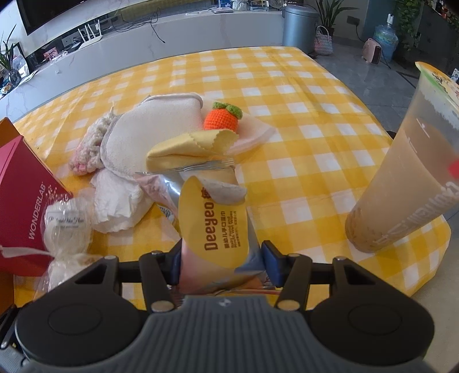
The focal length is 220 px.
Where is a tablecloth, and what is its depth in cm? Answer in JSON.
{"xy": [301, 120], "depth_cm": 27.9}
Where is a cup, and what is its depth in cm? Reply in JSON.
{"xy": [407, 177], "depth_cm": 10.0}
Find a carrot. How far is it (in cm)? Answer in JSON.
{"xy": [221, 118], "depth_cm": 23.5}
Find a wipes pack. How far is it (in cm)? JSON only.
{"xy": [214, 224], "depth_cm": 11.0}
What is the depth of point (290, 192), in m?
0.221
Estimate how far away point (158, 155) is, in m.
0.129
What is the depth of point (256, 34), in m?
1.267
